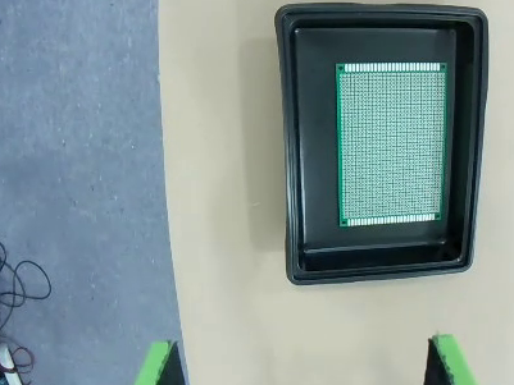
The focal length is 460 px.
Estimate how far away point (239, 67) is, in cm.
30.2
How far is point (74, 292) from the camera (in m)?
1.321
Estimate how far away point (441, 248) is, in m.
0.344
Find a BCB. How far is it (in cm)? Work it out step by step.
Position in the image: (392, 145)
Endpoints: (391, 63), (391, 223)
Span in the image = 223 - 63 = 160 px
True span ≈ 11.8 cm
Depth = focal length × true span / span in the image = 460 × 11.8 / 160 = 33.9 cm
